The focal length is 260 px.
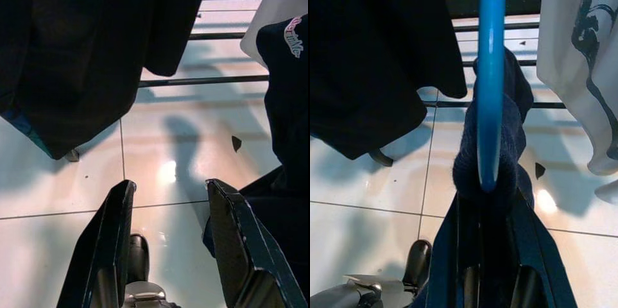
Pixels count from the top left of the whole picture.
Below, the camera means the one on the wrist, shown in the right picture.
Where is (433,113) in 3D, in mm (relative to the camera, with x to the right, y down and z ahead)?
(-96, -127, 809)

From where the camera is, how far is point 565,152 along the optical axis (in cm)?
70.5

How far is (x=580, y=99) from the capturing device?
0.457 meters

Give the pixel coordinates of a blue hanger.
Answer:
(489, 96)

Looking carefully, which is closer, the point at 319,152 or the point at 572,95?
the point at 572,95

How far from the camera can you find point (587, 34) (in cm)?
35.4

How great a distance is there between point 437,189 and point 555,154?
34.5 cm

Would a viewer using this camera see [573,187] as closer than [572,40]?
No

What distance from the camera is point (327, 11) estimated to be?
299 mm

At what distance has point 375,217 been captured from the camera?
75.5cm

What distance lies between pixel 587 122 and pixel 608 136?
5.6 cm

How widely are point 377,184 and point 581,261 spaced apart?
59.9 centimetres

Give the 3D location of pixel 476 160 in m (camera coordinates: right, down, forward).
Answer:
(0.003, 0.002, 0.072)

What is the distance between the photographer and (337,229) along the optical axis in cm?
76.5

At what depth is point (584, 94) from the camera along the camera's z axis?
1.431 ft

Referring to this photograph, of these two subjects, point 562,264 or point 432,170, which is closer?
point 562,264

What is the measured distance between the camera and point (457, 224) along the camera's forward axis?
72 millimetres

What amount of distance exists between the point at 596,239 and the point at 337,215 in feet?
2.380
